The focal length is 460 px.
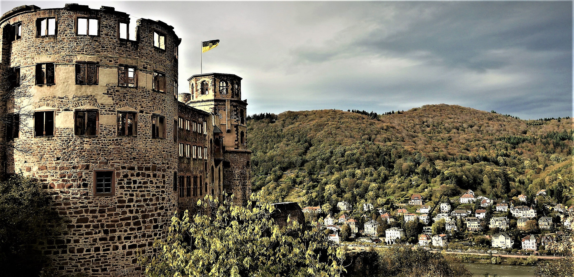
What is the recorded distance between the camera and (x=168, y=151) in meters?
19.9

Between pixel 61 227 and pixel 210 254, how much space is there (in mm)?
6797

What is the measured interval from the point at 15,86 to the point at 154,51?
565cm

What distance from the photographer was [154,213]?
750 inches

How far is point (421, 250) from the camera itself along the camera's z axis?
244ft

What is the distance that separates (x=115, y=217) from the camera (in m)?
18.0

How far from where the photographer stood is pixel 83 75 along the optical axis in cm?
1788

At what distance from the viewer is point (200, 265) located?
1394 centimetres

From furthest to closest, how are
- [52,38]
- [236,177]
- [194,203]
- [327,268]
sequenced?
[236,177] → [194,203] → [52,38] → [327,268]

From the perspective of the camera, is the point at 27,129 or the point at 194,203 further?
the point at 194,203

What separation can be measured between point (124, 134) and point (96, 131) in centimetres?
106

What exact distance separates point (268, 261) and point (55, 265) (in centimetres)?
854

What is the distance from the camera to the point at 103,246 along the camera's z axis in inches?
693

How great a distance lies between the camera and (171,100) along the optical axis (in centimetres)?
2064

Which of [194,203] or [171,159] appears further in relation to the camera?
[194,203]

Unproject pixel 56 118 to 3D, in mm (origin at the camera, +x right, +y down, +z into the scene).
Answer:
(-8931, -769, 17734)

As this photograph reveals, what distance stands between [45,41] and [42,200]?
243 inches

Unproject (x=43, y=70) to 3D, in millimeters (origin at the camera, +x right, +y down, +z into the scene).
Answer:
(-9608, -2700, 18094)

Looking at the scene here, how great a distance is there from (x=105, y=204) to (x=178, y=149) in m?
7.14

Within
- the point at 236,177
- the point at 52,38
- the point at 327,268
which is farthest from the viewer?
the point at 236,177

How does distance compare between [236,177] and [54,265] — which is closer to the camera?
[54,265]

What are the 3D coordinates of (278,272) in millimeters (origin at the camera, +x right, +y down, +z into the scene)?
(-260, 4325, 14758)

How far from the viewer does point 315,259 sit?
577 inches
